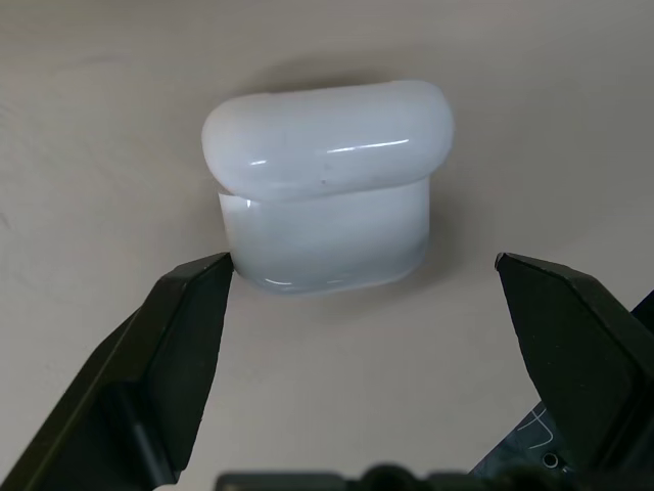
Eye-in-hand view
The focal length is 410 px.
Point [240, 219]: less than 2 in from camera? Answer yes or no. No
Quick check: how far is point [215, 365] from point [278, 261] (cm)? Roughly 2.6 cm
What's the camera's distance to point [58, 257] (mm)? Roughly 97 mm
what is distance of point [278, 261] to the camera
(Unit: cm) Roughly 9.3 cm
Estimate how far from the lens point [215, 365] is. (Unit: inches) Roughly 3.3 in
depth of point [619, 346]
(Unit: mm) Roughly 63 mm
